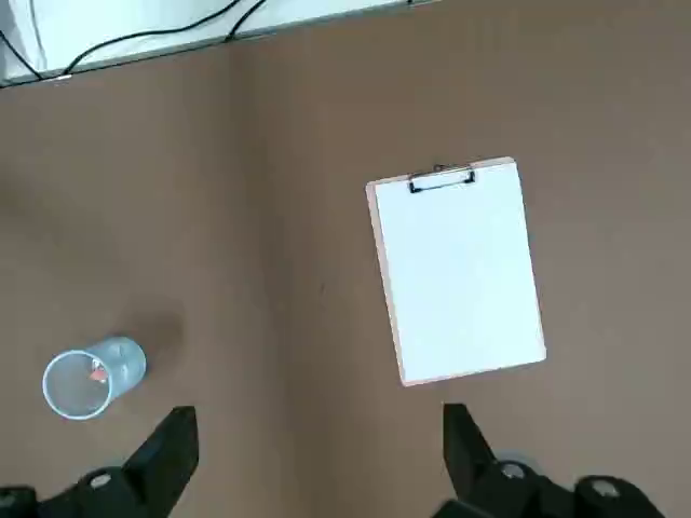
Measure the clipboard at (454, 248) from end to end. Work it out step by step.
Real size ≈ 31.5 cm
Edge pixels: (439, 165), (477, 372)
Size in the image = √((477 − 439)² + (372 − 165)²) = 210 px
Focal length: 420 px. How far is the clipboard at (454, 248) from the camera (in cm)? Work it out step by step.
Distance = focal length × real size / size in the image = 420 × 31.5 / 210 = 63.0 cm
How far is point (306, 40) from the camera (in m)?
0.611
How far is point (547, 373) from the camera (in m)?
0.629
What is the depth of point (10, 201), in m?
0.617
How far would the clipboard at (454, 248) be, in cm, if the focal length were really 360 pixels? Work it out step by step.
Distance = focal length × real size / size in the image = 360 × 31.5 / 210 = 54.0 cm
